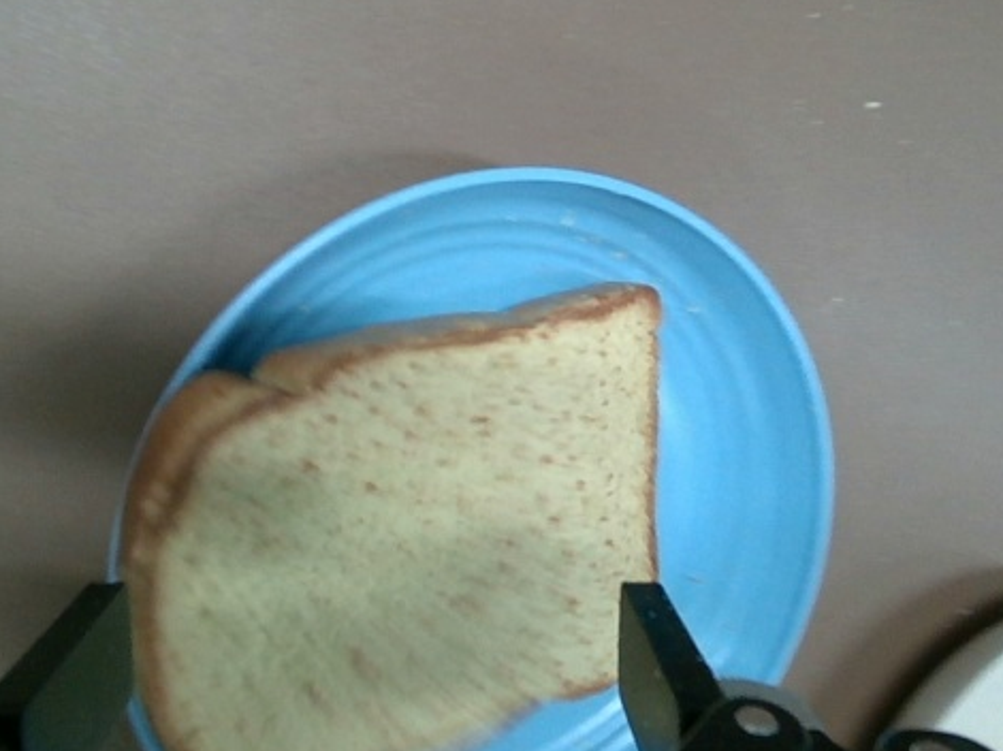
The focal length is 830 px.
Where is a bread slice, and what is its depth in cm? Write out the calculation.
Pixel: (387, 534)
Endpoints: (368, 331), (446, 750)
Size in the image = √((446 - 368)² + (750 - 331)²) = 426 px
True size ≈ 10.5 cm
Distance from the camera = focal length × true size / size in the image = 830 × 10.5 / 426 = 20.5 cm
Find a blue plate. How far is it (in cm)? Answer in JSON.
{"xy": [487, 240], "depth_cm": 21.1}
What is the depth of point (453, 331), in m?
0.186
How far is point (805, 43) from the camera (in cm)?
25.1
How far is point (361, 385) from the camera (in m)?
0.180
